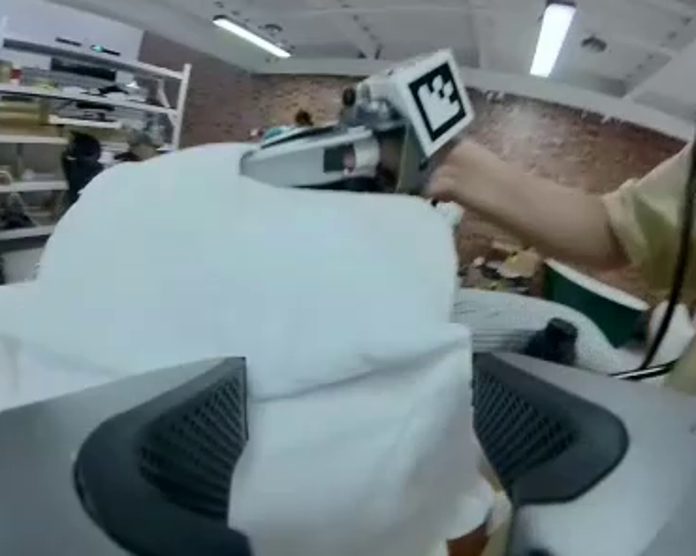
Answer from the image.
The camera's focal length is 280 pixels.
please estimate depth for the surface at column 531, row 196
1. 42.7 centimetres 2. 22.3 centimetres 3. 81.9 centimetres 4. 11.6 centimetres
2. 22.3 centimetres
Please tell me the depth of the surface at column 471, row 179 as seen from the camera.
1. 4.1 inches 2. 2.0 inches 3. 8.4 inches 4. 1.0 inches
3. 8.4 inches
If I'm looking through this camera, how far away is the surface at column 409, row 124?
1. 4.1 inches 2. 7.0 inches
2. 7.0 inches
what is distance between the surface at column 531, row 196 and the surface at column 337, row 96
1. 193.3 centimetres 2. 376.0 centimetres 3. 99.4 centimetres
2. 376.0 centimetres
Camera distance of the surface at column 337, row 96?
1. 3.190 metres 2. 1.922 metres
1. 3.190 metres
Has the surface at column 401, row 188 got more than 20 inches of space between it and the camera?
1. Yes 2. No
2. No
